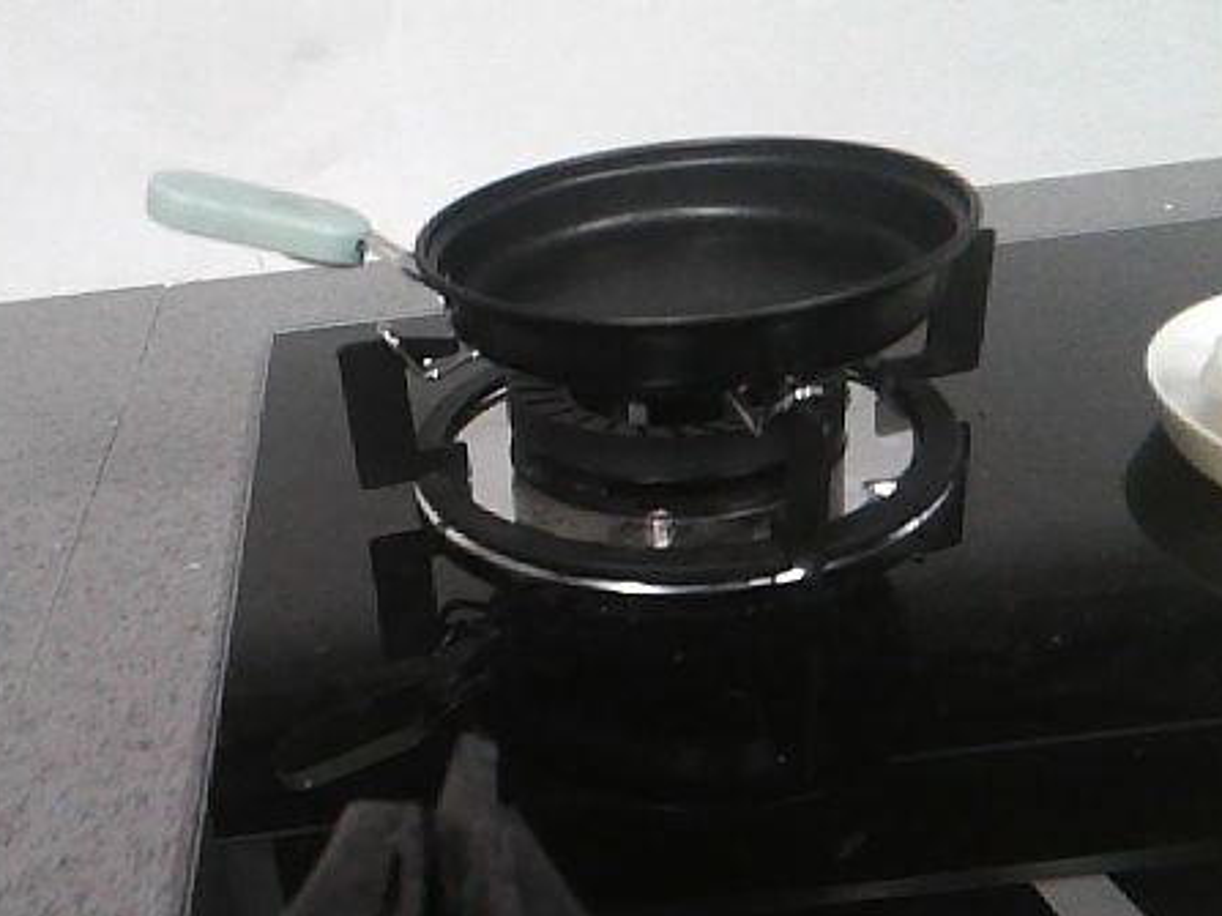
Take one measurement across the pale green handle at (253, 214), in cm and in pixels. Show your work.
Physical span ≈ 6.2 cm
Endpoints: (147, 189), (365, 242)
Span in pixels = √((365 - 147)² + (242 - 189)²) = 224 px
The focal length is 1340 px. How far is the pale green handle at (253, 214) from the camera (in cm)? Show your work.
Depth = focal length · physical span / span in pixels = 1340 · 6.2 / 224 = 37.1 cm
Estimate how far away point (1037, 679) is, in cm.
33.7
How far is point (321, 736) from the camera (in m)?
0.35
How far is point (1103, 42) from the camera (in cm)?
65.3
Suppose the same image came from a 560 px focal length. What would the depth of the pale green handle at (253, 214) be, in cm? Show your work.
Depth = focal length · physical span / span in pixels = 560 · 6.2 / 224 = 15.5 cm
